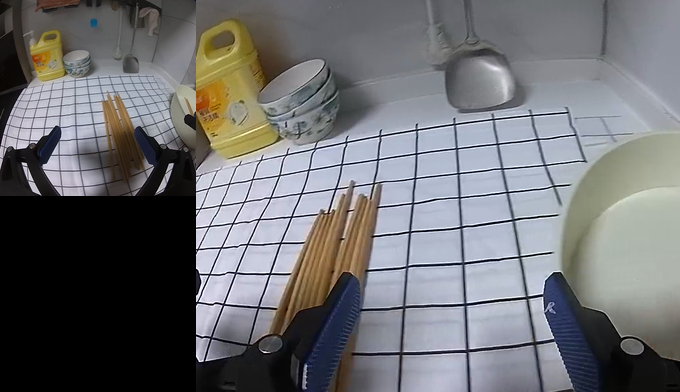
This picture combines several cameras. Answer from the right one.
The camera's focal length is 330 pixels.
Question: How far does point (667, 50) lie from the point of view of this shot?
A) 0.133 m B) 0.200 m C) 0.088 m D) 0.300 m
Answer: D

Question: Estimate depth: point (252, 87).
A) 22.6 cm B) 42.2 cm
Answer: B

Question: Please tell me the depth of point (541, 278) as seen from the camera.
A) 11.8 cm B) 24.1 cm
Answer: B

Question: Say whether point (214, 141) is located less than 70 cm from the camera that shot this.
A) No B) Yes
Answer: B

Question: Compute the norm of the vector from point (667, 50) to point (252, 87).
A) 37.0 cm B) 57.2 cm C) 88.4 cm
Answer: B

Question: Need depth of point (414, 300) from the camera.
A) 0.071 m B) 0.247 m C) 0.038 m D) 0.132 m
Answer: B

